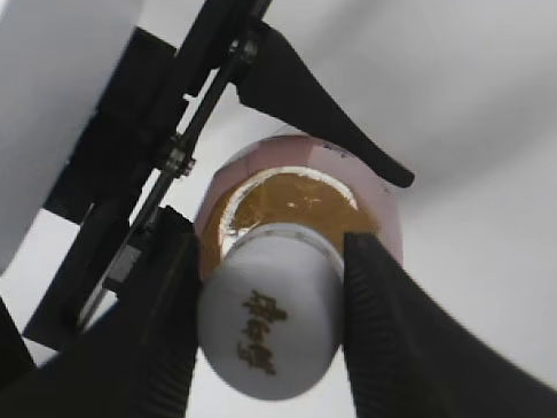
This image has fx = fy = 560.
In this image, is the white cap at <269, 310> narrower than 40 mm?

Yes

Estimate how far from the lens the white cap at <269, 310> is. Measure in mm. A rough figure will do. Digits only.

103

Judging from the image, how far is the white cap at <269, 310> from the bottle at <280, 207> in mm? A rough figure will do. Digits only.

41

